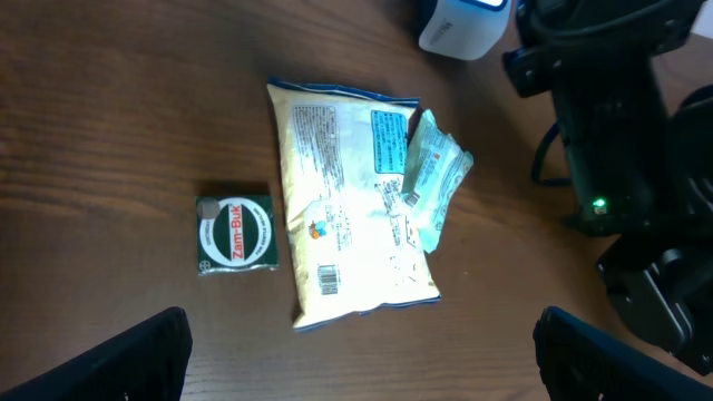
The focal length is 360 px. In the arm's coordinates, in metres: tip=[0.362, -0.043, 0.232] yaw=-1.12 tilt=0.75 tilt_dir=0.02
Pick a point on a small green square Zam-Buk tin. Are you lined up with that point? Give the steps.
Small green square Zam-Buk tin: pixel (236, 218)
Spot straight below the gripper: (258, 292)
Offset right in the picture ~ -0.023 m
Offset up in the picture ~ 0.059 m
Picture right, in the arm's axes = (cos(yaw), sin(yaw)) = (cos(-1.12), sin(-1.12)) = (0.436, -0.900)
Picture up, in the arm's axes = (-sin(yaw), cos(yaw)) = (0.900, 0.436)
Move = offset right * picture right + offset up * picture up = -0.023 * (0.436, -0.900) + 0.059 * (0.900, 0.436) = (0.043, 0.046) m
Target = tip + move = (0.362, -0.043) + (0.043, 0.046) = (0.405, 0.003) m
Distance to move = sqrt(0.043**2 + 0.046**2) = 0.063 m
Lined up (within 0.02 m)? 0.063 >= 0.02, so no
